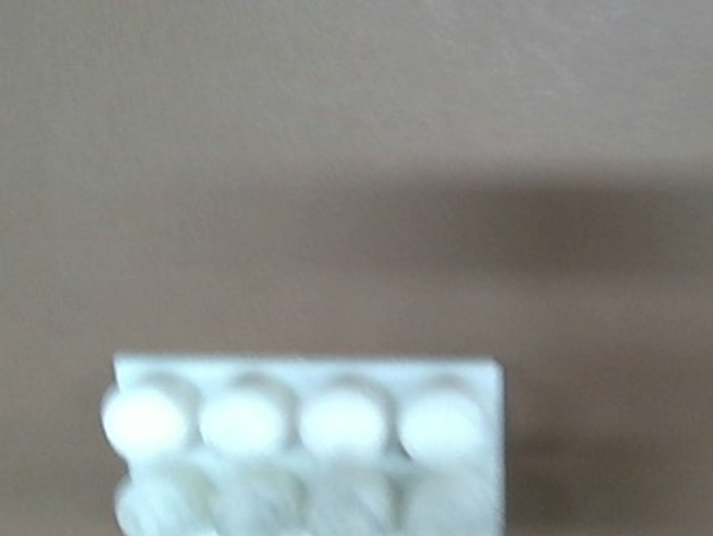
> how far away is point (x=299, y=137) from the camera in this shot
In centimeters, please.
26.1 cm
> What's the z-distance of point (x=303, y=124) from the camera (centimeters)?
25.9 cm
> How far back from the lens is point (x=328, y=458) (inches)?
10.1 in
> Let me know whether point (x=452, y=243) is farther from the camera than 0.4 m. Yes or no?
no
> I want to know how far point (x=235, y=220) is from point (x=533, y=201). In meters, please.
0.094 m
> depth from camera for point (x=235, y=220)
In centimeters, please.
27.0 cm
